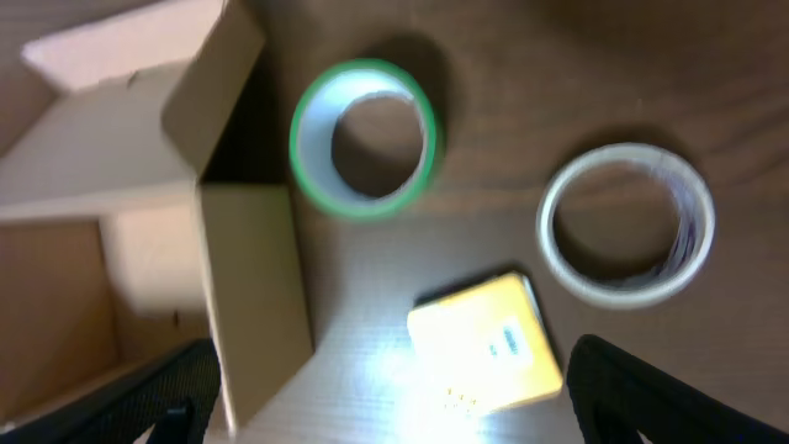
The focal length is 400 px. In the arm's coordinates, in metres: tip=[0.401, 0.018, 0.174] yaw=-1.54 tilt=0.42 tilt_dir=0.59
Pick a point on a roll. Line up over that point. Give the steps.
Roll: at (636, 291)
Going straight down, the gripper lands at: (454, 253)
Error right in the image ≈ 0.108 m
Error up in the image ≈ -0.016 m
Image right, in the arm's axes = (cos(yaw), sin(yaw)) = (cos(-1.54), sin(-1.54)) = (0.031, -1.000)
Image up, in the arm's axes = (-sin(yaw), cos(yaw)) = (1.000, 0.031)
Move = error right · image right + error up · image up = 0.108 · (0.031, -1.000) + (-0.016) · (1.000, 0.031) = (-0.013, -0.108) m
Goal = tip + move = (0.401, 0.018) + (-0.013, -0.108) = (0.388, -0.090) m
Length of the move = √((-0.013)² + (-0.108)²) = 0.109 m
Lined up before the move (within 0.02 m)? 0.109 ≥ 0.02, so no
